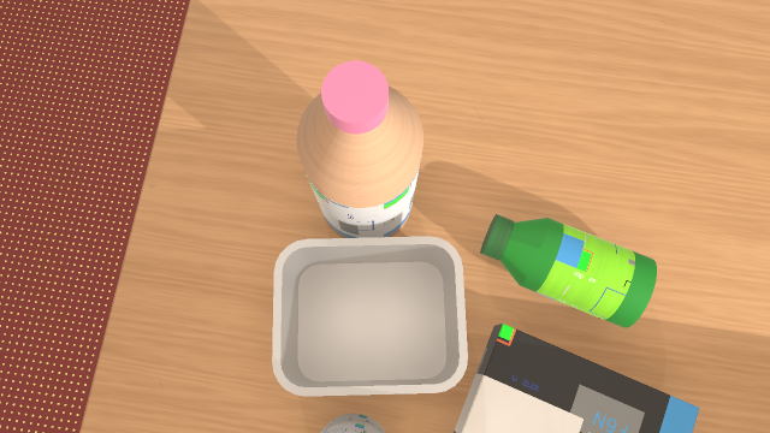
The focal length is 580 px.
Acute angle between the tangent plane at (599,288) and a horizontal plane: 28°
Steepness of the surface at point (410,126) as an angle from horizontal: 60°
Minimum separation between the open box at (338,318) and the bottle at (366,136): 0.9 centimetres
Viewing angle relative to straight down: 13°
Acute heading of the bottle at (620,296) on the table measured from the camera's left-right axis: 22°
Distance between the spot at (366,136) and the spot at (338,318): 18.0 centimetres
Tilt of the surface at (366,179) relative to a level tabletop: 60°
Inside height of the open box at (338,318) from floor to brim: 7.0 centimetres
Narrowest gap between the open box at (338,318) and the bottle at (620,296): 2.4 centimetres
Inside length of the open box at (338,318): 10.5 centimetres
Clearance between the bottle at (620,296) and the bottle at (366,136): 5.7 centimetres
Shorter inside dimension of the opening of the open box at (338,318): 8.3 centimetres
